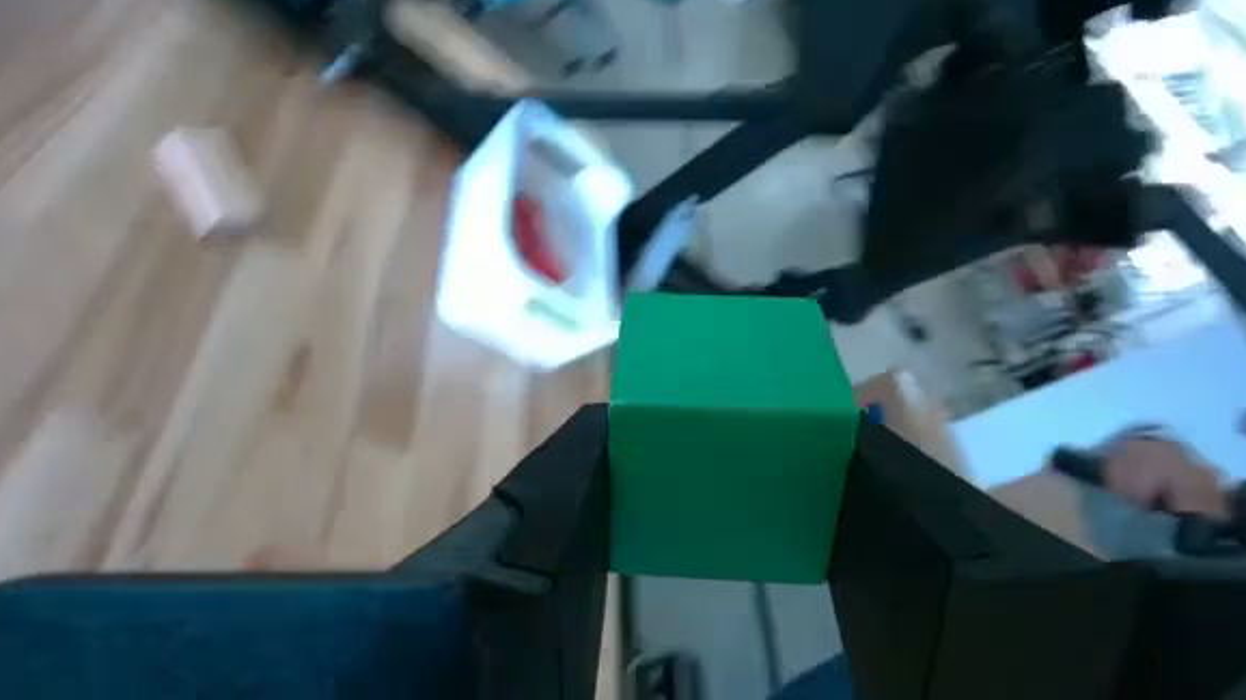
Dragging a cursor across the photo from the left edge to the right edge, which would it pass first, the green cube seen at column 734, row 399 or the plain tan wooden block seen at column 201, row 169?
the plain tan wooden block
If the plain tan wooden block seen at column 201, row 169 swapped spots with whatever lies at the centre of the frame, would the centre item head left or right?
left
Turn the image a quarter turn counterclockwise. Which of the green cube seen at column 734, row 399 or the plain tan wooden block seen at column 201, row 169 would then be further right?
the green cube
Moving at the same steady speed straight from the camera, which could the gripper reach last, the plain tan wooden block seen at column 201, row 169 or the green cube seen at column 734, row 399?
the plain tan wooden block
